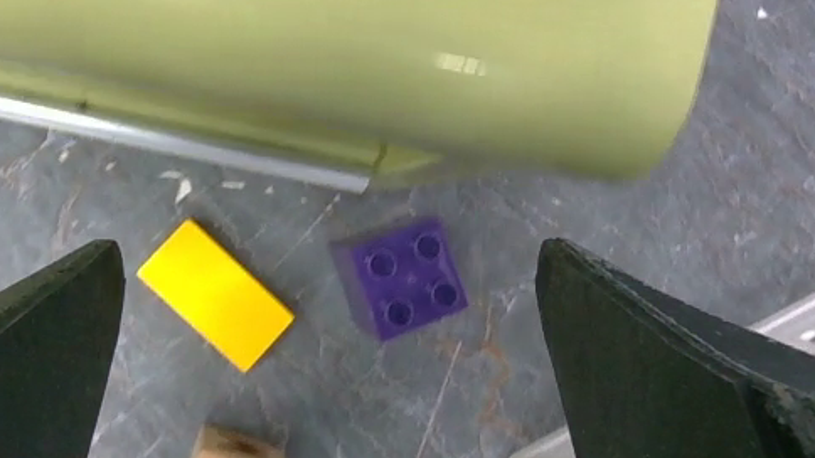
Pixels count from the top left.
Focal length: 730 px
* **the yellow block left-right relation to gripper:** left
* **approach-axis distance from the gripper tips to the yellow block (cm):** 4.6
